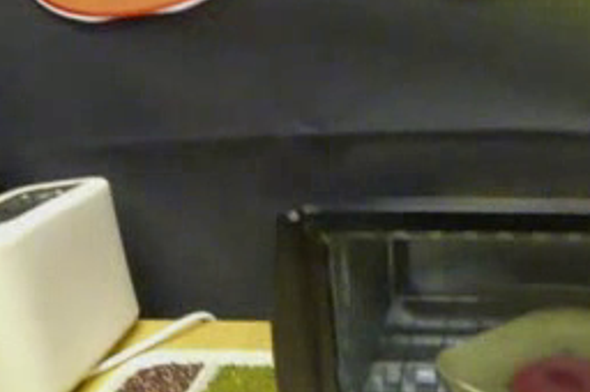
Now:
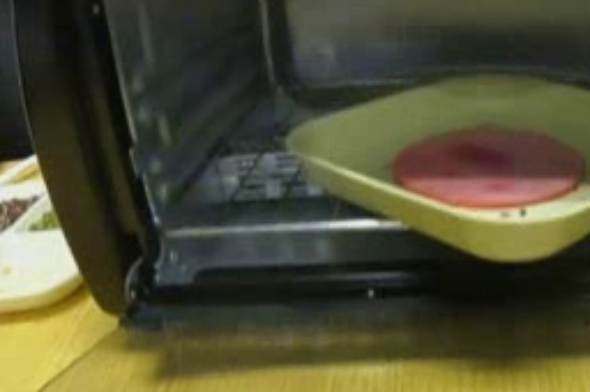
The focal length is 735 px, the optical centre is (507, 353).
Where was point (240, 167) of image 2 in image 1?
[387, 370]
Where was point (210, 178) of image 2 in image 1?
[367, 378]
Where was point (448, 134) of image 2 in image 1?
[544, 360]
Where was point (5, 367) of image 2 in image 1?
out of view
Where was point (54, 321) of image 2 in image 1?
out of view
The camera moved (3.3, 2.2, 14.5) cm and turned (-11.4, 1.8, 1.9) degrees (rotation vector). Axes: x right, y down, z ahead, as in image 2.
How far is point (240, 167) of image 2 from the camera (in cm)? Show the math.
In image 1: (387, 370)
Lens distortion: too large to triangulate
Depth ≈ 31.2 cm
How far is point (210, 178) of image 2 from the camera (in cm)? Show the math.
In image 1: (367, 378)
Lens distortion: too large to triangulate
Depth ≈ 30.3 cm
